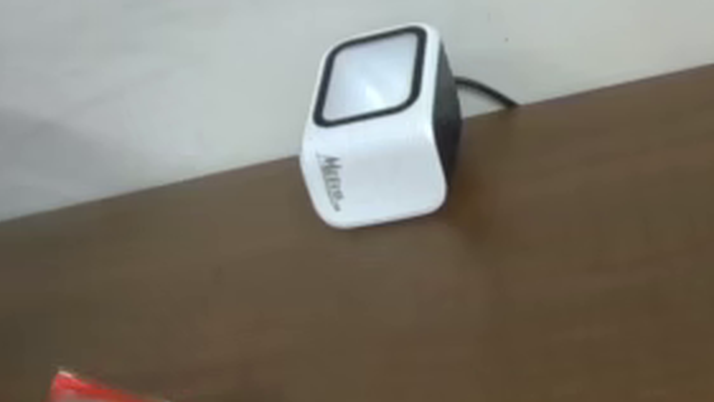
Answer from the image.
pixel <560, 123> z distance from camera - 22.4 inches
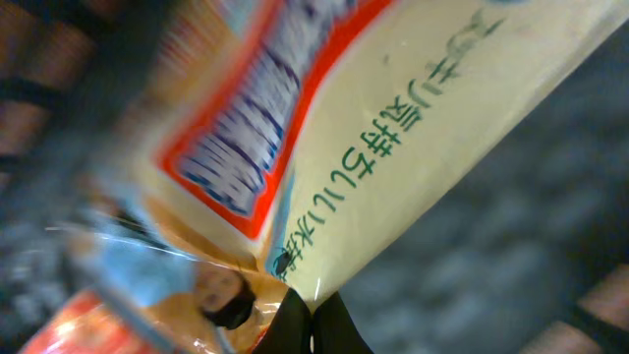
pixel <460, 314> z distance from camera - 6.2 inches
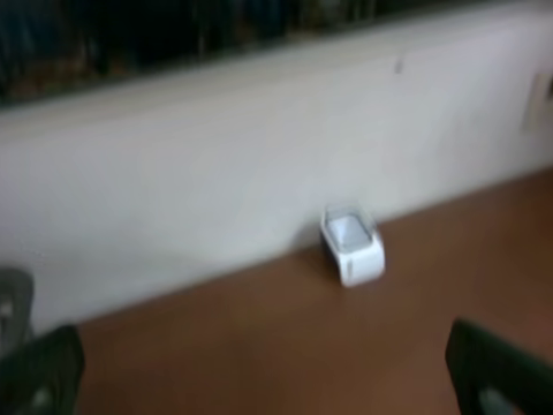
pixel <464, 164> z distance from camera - 33.6 inches
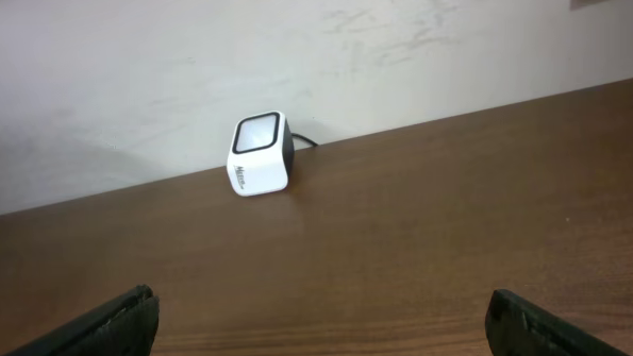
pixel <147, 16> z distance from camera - 21.8 inches
